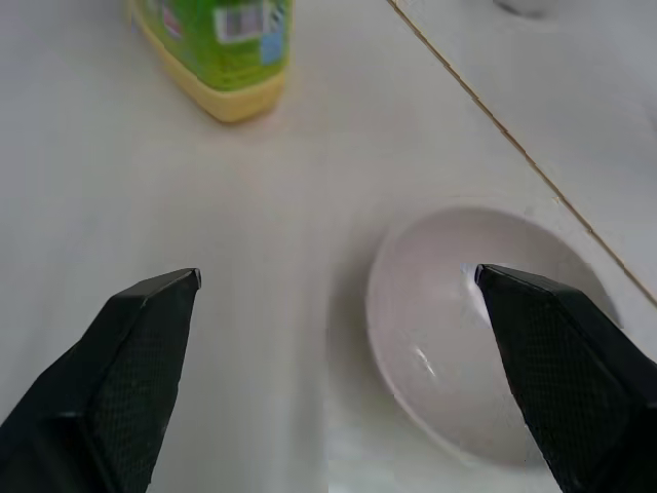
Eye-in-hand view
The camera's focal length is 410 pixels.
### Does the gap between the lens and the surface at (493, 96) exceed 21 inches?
No

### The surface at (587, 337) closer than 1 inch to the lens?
No

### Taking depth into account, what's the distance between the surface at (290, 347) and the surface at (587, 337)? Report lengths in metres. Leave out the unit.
0.16

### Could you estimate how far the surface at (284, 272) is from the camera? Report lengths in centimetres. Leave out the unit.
23

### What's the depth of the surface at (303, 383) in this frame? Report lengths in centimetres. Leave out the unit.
21

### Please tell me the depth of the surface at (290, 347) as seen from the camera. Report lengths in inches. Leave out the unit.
8

